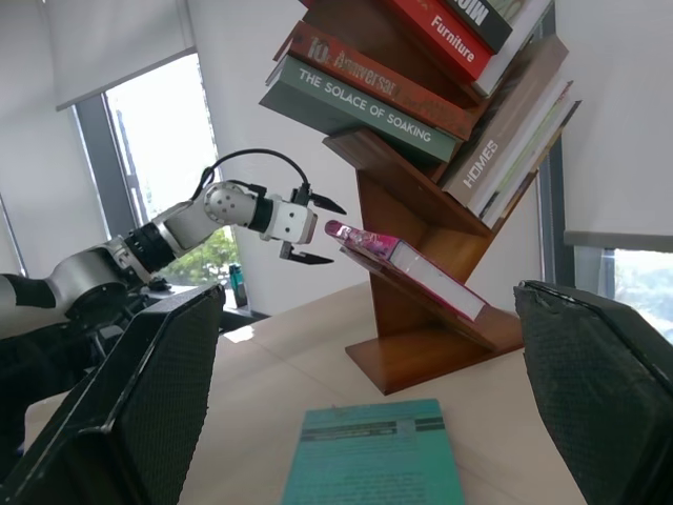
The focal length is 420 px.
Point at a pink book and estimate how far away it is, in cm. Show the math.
Location: (386, 249)
Endpoints: (401, 275), (416, 249)
Size in pixels = √((416 - 401)² + (275 - 249)²) = 30 px
True size ≈ 2.7 cm
Distance from the camera = focal length · true size / size in pixels = 420 · 2.7 / 30 = 37.8 cm
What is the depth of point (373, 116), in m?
0.424
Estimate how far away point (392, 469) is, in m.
0.354
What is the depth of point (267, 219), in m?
0.510
